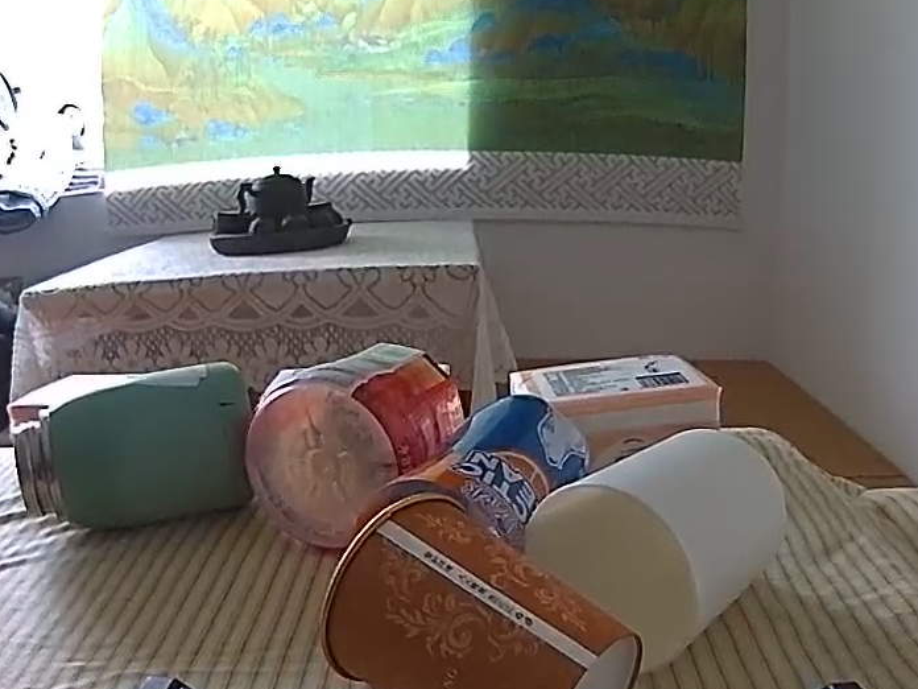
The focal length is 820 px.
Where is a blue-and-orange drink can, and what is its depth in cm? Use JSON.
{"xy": [520, 449], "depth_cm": 35.3}
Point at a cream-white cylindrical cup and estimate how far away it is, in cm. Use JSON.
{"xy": [666, 533], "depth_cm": 26.8}
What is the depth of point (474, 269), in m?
1.105
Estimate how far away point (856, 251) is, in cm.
142.0
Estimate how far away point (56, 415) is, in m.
0.366
